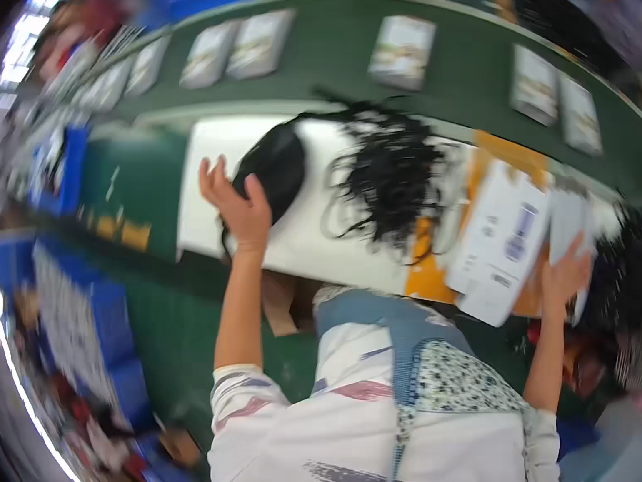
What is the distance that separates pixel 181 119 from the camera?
0.65m

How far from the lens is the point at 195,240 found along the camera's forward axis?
644mm

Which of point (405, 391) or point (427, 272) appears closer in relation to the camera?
point (405, 391)

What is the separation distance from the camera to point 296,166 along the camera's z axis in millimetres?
537

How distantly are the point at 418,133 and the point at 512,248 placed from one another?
307mm

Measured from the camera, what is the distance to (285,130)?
0.52 meters

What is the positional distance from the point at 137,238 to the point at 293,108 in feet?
2.23

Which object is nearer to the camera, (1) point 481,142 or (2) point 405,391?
(2) point 405,391

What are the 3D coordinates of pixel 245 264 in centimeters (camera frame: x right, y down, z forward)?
(-10.9, 3.3, 36.2)

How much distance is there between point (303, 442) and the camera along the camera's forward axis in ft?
0.52

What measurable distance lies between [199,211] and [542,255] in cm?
81.1

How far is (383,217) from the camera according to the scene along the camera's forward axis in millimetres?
518

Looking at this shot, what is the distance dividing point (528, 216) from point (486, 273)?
14.1cm

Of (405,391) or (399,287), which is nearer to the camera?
(405,391)

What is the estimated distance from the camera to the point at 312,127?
0.54 m

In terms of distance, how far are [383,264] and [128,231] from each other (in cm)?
87.7

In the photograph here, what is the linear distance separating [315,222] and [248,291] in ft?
0.81

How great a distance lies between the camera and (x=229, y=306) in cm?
35.5

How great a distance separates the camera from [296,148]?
0.53 meters

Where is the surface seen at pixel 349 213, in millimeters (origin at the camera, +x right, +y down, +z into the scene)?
(59, -58, 539)

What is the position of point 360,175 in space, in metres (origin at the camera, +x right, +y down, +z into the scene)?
(0.083, -0.136, 0.522)
